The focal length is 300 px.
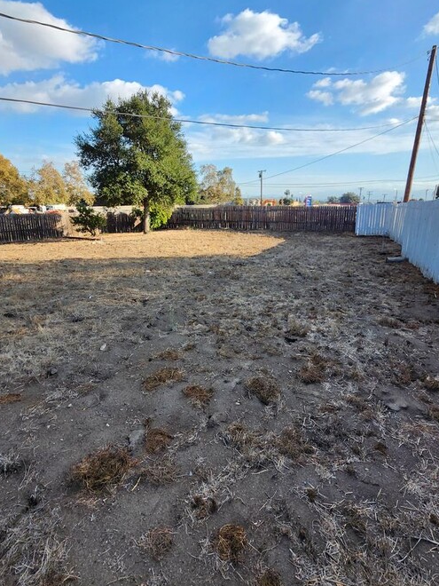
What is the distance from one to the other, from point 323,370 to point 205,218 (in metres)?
17.0

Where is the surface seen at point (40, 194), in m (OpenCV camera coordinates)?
(-18.23, -10.20, 28.61)

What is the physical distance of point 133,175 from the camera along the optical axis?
11.9 m

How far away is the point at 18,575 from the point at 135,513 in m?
0.47

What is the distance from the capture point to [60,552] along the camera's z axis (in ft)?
4.40

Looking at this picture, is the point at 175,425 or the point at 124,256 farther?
the point at 124,256

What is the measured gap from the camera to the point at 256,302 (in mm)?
4545

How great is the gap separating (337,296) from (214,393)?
3.17 metres

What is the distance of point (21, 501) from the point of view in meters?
1.56

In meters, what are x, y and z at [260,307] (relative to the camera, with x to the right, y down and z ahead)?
(0.58, 0.17, 4.33)

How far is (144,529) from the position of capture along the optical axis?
56.9 inches

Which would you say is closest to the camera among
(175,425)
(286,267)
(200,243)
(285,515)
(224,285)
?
(285,515)

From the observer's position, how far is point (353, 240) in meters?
12.3

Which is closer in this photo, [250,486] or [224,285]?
[250,486]

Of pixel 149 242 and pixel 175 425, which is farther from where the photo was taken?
pixel 149 242

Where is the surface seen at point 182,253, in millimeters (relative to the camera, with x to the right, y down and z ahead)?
(-1182, -1299, 9146)

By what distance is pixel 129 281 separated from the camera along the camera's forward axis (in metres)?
5.79

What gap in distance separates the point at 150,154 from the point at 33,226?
6362 millimetres

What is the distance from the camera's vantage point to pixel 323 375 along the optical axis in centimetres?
270

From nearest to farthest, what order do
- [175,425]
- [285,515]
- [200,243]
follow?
[285,515]
[175,425]
[200,243]

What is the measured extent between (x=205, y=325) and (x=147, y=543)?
2.45m

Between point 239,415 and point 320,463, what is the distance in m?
0.59

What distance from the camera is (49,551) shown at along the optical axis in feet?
4.40
